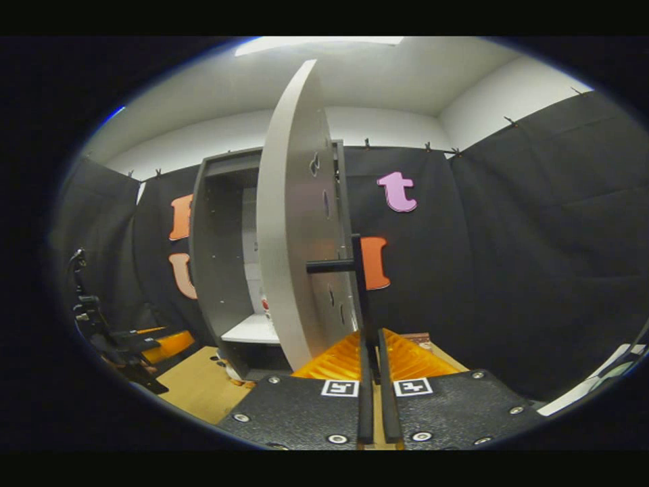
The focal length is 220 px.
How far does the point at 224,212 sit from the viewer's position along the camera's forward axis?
28.7 centimetres

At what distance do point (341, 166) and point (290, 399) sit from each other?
10.35 inches

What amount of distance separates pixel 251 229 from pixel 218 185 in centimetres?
10.0

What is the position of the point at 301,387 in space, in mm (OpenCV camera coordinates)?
(-12, 59, 63)

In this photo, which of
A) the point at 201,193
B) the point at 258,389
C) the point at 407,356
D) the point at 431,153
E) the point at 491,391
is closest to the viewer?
the point at 491,391

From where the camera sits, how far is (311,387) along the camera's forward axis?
0.204ft

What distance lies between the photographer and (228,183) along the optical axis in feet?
0.95

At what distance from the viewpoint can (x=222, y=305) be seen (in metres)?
0.25

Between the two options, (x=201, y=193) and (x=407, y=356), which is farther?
(x=201, y=193)

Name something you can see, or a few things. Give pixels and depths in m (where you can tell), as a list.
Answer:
- cabinet (218, 257): 0.264 m
- door (292, 223)

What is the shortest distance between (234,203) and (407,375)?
329 millimetres

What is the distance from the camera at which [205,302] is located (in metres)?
0.22

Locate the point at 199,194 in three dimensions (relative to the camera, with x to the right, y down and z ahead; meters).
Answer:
(-0.160, -0.069, 0.232)

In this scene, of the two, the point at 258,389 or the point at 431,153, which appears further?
the point at 431,153

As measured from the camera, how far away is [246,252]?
33.2cm

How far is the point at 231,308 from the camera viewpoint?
0.27 meters

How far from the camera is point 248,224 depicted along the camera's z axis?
33.9 cm
